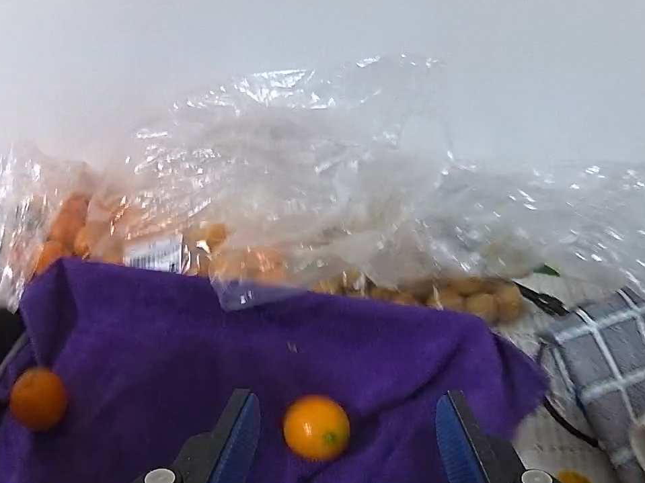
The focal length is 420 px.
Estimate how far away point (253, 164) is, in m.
0.284
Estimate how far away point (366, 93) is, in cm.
22.6
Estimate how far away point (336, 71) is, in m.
0.225
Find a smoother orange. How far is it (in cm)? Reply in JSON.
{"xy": [315, 423], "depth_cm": 19.5}
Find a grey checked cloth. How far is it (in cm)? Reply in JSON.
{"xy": [602, 347], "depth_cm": 22.3}
